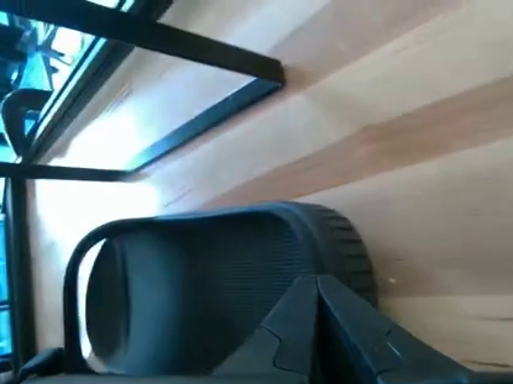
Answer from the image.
lateral correction for the textured footbed at pixel (x=192, y=277): left
the textured footbed at pixel (x=192, y=277) camera depth: 0.21 meters
